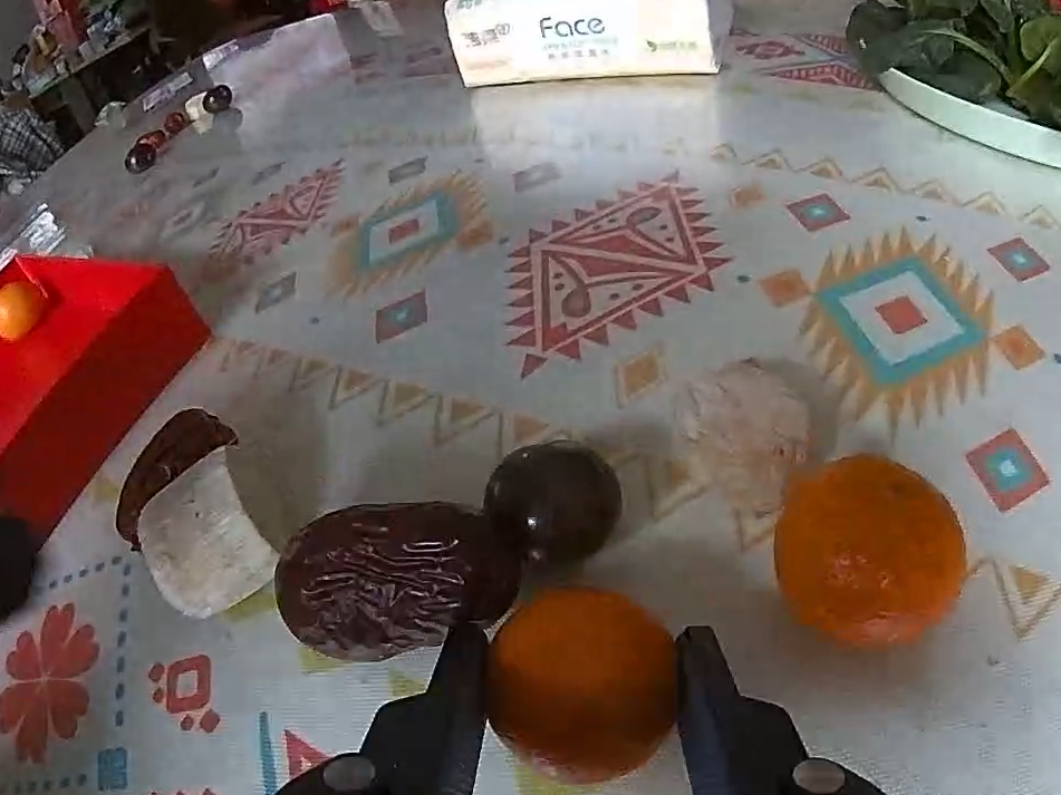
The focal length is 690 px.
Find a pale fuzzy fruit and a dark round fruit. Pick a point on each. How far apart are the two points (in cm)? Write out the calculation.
Pale fuzzy fruit: at (743, 422), depth ≈ 14.1 cm
Dark round fruit: at (552, 502), depth ≈ 13.6 cm
Gap in the image plane ≈ 4.3 cm
Depth gap = 14.1 - 13.6 = 0.5 cm
Straight-line distance = √(gap in the image plane² + depth gap²) = √(4.3² + 0.5²) = 4.3 cm
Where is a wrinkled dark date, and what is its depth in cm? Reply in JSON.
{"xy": [396, 578], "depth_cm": 12.3}
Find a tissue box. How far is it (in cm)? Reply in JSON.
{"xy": [590, 21], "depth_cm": 28.6}
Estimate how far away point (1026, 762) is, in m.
0.101
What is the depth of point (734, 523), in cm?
14.7
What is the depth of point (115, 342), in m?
0.203
